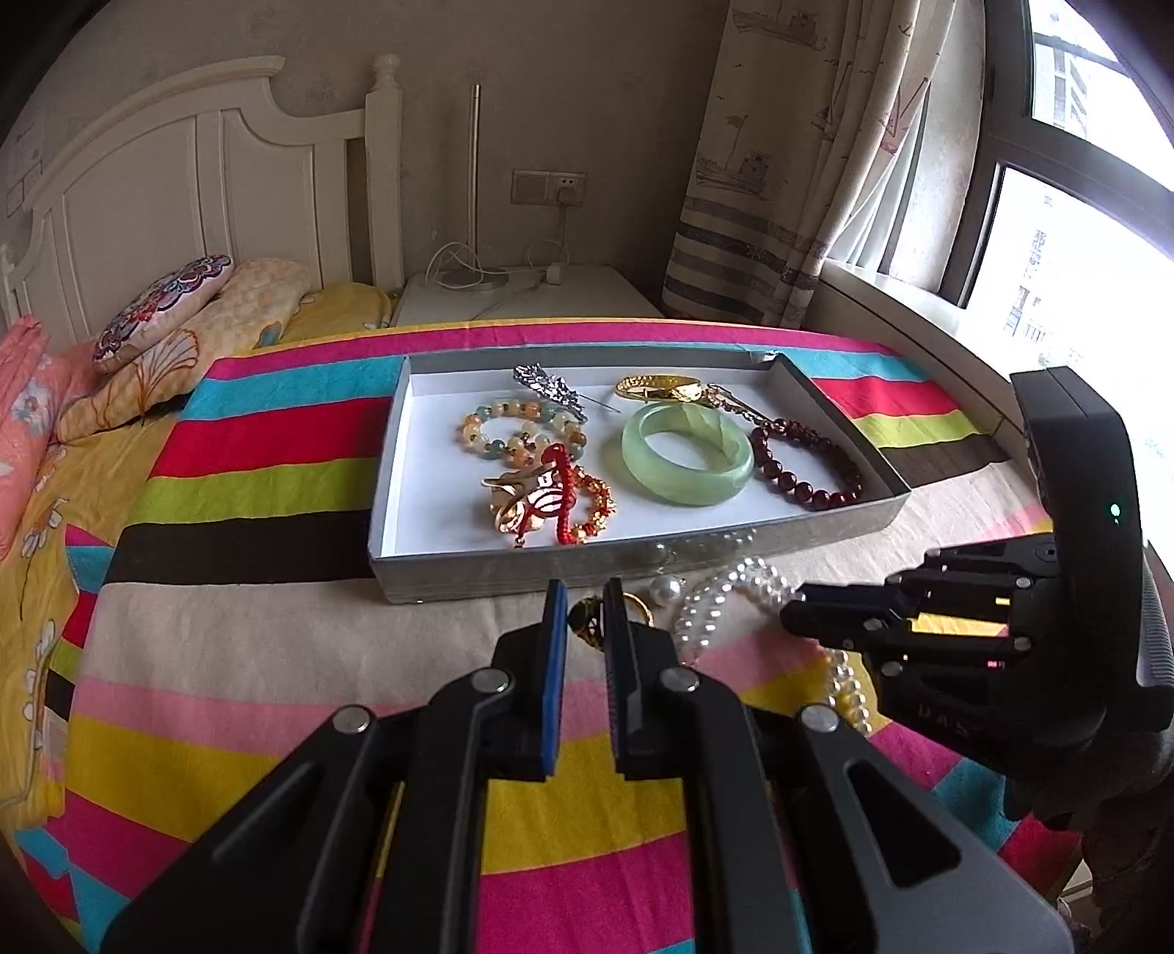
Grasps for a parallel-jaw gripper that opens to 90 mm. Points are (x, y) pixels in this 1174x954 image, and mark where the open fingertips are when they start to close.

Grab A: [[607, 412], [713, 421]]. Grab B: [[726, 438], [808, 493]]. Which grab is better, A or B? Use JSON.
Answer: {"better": "A", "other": "finger_hits_object"}

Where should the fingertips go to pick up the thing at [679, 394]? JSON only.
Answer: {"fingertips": [[686, 449], [773, 510]]}

